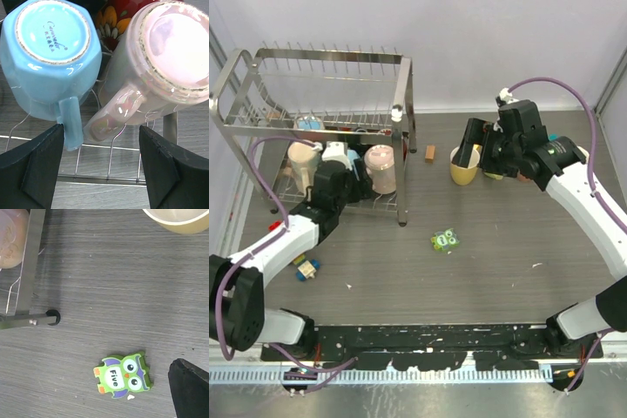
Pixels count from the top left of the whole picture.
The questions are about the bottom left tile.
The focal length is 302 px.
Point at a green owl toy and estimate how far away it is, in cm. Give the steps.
Position in the image: (123, 374)
Opposite edges: (98, 380), (149, 370)
Size in pixels = sqrt((149 - 98)**2 + (380 - 370)**2) = 52 px
Physical size ~ 6.8 cm
Distance = focal length * physical size / size in pixels = 302 * 6.8 / 52 = 39.5 cm
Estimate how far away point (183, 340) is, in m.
0.367
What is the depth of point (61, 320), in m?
0.438
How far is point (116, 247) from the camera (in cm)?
39.0
